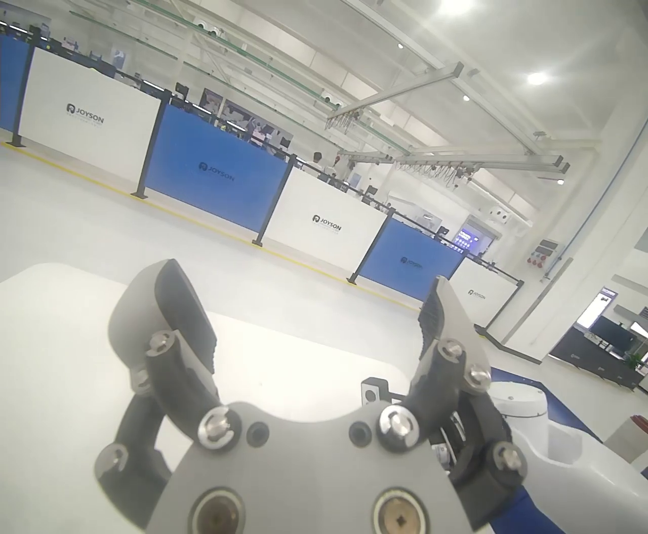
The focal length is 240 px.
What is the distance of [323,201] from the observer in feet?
10.36

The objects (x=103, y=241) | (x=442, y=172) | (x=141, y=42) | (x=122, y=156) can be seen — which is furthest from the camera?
(x=442, y=172)

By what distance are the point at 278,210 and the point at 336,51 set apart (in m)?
3.34

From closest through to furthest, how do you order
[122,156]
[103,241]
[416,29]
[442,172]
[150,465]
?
[150,465]
[103,241]
[122,156]
[416,29]
[442,172]

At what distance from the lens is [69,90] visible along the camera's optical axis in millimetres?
2322

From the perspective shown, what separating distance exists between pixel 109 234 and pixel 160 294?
2.42 m

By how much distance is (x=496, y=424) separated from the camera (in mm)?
71

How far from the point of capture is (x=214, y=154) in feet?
9.10

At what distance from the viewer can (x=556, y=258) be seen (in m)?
3.68

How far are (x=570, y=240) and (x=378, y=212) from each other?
323.3 cm

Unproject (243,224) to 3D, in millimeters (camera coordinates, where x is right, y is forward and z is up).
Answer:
(-929, 3176, 555)

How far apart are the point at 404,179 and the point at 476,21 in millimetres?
2638

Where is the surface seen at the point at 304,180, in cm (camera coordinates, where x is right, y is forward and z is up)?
(-13.1, 302.2, 107.9)

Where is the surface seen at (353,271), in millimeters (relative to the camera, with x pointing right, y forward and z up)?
(586, 3635, -72)

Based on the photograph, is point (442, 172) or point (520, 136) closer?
point (520, 136)

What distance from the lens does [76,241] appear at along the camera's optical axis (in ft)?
5.29

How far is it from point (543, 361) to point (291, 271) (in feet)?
16.86

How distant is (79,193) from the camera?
7.167 ft

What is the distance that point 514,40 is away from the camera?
114.73 inches

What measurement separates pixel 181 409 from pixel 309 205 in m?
3.21

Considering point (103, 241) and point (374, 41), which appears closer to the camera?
point (103, 241)

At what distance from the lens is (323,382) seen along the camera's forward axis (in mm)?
580

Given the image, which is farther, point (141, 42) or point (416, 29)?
point (141, 42)
